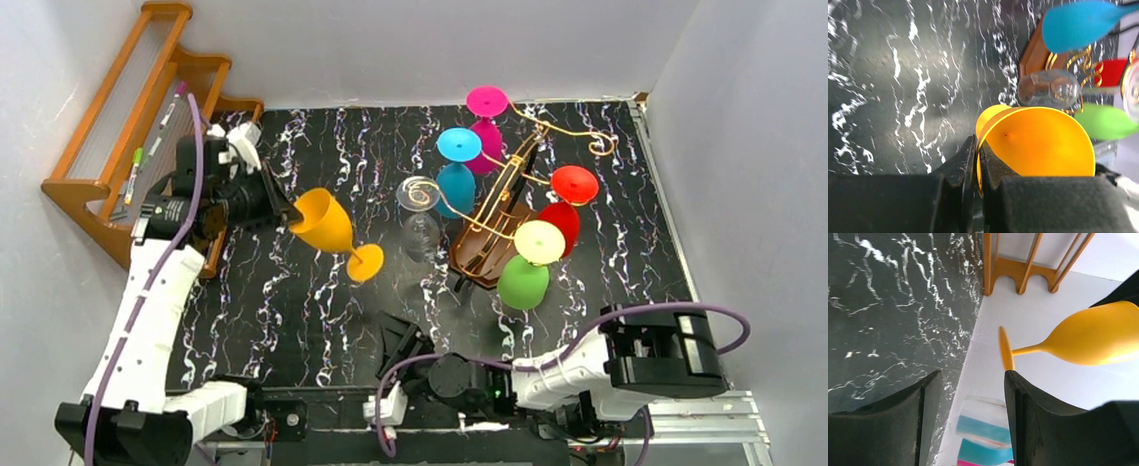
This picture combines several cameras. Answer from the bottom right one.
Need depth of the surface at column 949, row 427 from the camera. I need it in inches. 30.1
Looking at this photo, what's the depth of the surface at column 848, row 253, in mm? 148
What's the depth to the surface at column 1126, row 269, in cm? 74.0
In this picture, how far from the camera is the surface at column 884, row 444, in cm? 6.1
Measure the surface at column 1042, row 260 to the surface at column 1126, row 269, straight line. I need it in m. 0.322
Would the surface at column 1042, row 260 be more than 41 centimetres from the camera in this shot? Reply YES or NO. YES
